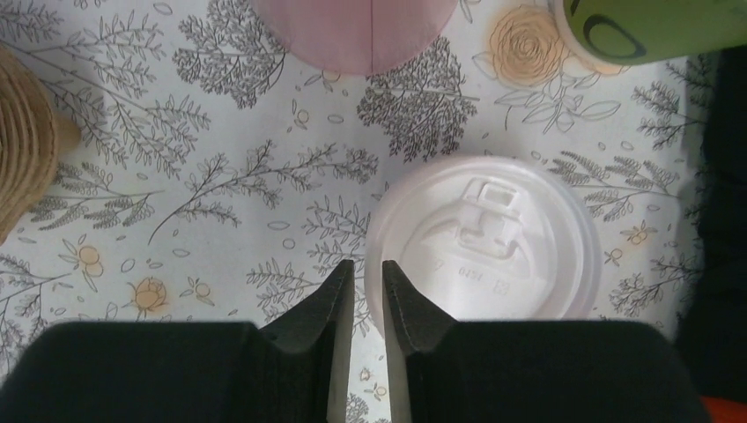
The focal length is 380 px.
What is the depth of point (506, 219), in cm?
15.5
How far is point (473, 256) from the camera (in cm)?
15.9
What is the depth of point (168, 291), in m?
0.208
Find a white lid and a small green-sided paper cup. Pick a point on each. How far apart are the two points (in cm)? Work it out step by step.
White lid: at (484, 228), depth ≈ 15.7 cm
Small green-sided paper cup: at (616, 31), depth ≈ 14.8 cm
Gap in the image plane ≈ 9.3 cm
Depth gap = 15.7 - 14.8 = 0.9 cm
Straight-line distance = √(gap in the image plane² + depth gap²) = √(9.3² + 0.9²) = 9.3 cm
